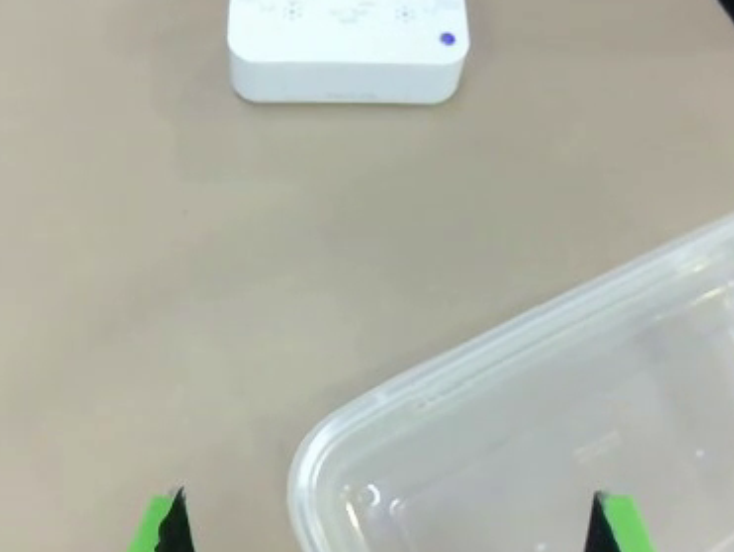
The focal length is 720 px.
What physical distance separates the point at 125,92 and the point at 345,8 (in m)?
0.143

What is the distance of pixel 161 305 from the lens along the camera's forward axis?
15.00 inches

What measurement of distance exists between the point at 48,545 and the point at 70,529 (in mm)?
16

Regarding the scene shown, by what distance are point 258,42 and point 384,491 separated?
0.250 meters

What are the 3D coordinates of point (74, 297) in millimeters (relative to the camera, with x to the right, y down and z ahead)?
(-163, 11, 378)

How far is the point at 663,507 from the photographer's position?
371 mm

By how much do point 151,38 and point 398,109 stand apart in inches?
6.48

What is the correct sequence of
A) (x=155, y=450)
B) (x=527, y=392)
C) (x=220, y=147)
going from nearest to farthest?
(x=155, y=450)
(x=527, y=392)
(x=220, y=147)

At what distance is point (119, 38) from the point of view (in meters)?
0.428

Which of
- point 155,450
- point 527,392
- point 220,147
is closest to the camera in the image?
point 155,450

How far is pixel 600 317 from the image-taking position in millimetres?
304

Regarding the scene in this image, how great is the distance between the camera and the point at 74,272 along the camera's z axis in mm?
382

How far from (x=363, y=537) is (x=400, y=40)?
0.267m

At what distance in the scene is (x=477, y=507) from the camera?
0.363m

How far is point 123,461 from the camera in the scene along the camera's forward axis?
35.5 centimetres

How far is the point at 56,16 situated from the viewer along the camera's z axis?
431 mm

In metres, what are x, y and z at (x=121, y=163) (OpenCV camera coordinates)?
(-0.144, -0.067, 0.404)

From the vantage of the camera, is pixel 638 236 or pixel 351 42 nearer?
pixel 351 42

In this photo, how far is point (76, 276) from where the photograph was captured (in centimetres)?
38.2

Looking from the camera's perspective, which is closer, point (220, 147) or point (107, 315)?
point (107, 315)

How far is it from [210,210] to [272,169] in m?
0.043

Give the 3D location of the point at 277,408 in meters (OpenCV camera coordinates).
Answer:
(-0.046, 0.069, 0.370)
